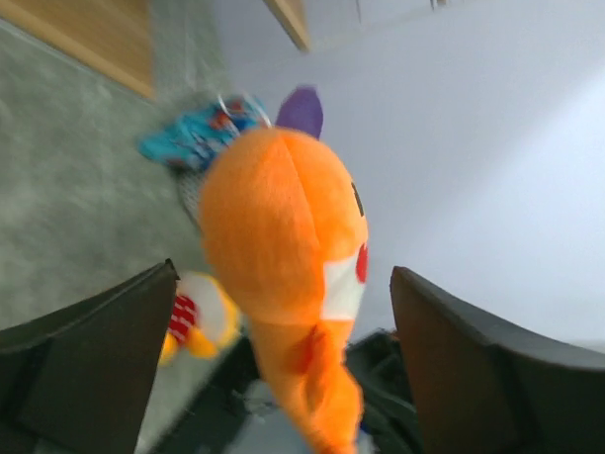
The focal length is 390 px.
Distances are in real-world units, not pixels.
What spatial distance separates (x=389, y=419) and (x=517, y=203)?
654mm

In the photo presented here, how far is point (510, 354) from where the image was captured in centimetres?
6.6

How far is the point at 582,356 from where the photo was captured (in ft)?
0.21

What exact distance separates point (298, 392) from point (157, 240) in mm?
388

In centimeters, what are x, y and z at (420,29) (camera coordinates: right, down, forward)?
(22.5, -37.7, 73.5)

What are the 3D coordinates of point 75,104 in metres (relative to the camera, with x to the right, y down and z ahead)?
(-0.264, -0.142, 0.442)

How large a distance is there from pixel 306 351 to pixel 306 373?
0.01 metres

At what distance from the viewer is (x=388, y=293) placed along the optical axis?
3.019 feet

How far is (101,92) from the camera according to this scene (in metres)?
0.48

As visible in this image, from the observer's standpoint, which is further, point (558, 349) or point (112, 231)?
point (112, 231)

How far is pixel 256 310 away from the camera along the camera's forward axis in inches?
8.05

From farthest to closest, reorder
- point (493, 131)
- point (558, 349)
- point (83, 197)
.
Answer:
point (493, 131) > point (83, 197) > point (558, 349)

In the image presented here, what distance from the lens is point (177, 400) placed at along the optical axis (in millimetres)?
528

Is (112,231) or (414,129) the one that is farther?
(414,129)

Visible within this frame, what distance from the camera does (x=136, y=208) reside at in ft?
1.68

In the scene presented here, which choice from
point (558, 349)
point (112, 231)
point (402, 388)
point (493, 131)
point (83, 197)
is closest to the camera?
point (558, 349)

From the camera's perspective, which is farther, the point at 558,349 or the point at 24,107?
the point at 24,107

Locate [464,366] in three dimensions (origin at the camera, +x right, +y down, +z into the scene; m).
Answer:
(0.035, 0.030, 0.083)

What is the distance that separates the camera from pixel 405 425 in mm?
285

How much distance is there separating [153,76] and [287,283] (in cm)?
49.2

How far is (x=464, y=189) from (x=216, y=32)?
1.990 ft

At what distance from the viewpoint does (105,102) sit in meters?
0.49

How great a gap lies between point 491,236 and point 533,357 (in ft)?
2.75
